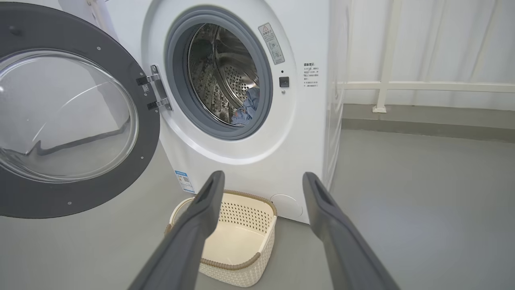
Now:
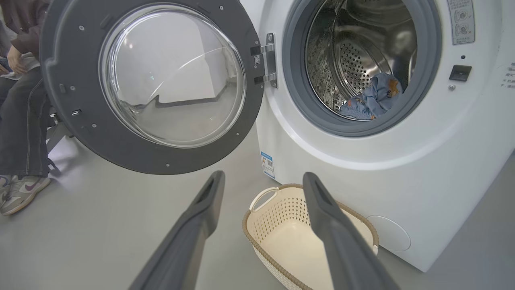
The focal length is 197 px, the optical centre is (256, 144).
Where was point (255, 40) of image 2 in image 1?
[139, 72]
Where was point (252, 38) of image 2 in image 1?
[136, 71]
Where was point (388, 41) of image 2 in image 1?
hidden
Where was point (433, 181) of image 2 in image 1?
[294, 156]
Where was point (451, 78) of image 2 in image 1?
[281, 86]
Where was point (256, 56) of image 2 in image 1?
[144, 85]
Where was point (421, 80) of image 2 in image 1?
[265, 90]
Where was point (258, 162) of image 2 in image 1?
[175, 181]
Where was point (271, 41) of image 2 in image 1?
[155, 71]
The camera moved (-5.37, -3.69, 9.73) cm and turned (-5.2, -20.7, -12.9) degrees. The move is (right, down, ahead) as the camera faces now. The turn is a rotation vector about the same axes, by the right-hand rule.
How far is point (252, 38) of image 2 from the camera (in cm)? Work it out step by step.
Same point in image 1: (136, 71)
Lens distortion: small
Corrected for the turn = (136, 71) rotated by (5.2, 20.7, 12.9) degrees = (234, 45)
Disparity in x = 234 - 252 = -18 px
Pixels from centre = 234 - 256 = -22 px
Depth = (focal length · move right - pixels from centre · move ahead) / disparity = (197 · (-5.37) - (-22) · 9.73) / (-18) = (-1057.89 - (-214.06)) / (-18) = -843.83 / (-18) = 46.9 cm
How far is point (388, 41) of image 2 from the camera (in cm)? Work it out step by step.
Same point in image 1: hidden, so can't triangulate
Depth by eye ≈ 58.6 cm
